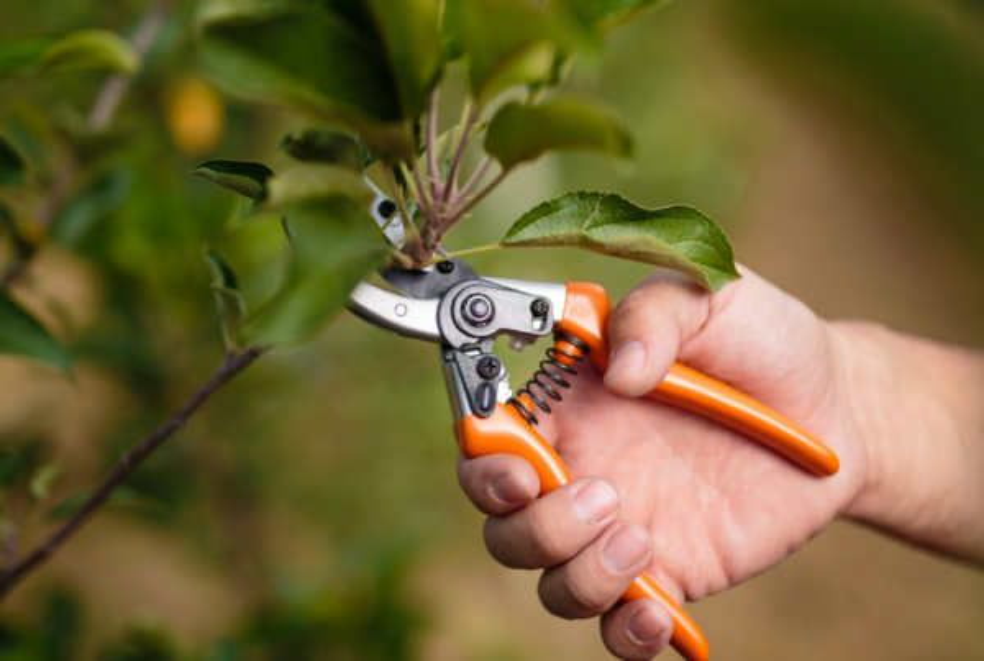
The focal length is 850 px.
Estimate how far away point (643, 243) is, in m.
0.25
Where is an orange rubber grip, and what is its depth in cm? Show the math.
Location: (696, 387)
Edges: (564, 309), (837, 469)
Span in pixels = √((837 - 564)² + (469 - 309)²) = 316 px
Actual span ≈ 12.0 cm
Depth = focal length · actual span / span in pixels = 850 · 12.0 / 316 = 32.3 cm
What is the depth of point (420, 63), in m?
0.20
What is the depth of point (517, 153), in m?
0.22
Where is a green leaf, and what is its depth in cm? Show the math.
Location: (630, 235)
Edges: (523, 215), (733, 255)
Span in pixels = √((733 - 523)² + (255 - 215)²) = 214 px
Actual span ≈ 6.4 cm
Depth = focal length · actual span / span in pixels = 850 · 6.4 / 214 = 25.4 cm
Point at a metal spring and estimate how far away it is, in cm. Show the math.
Location: (550, 376)
Edges: (522, 415), (576, 338)
Span in pixels = √((576 - 522)² + (415 - 338)²) = 94 px
Actual span ≈ 3.6 cm
Depth = focal length · actual span / span in pixels = 850 · 3.6 / 94 = 32.6 cm
